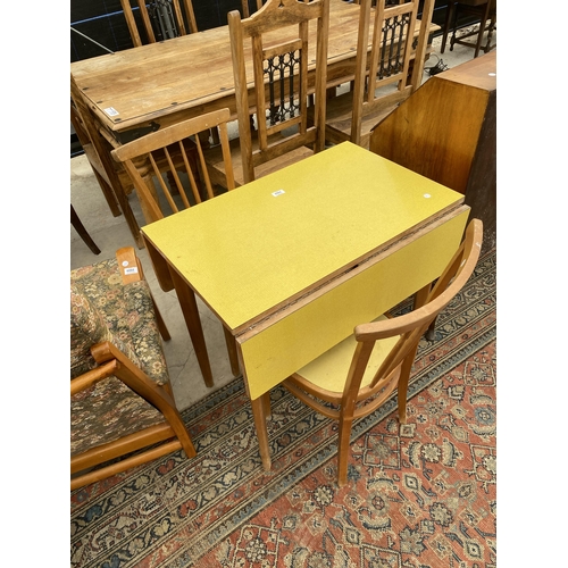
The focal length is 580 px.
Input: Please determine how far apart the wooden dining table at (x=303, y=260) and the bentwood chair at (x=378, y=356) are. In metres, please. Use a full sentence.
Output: The Euclidean distance from the wooden dining table at (x=303, y=260) to the bentwood chair at (x=378, y=356) measures 0.36 m.
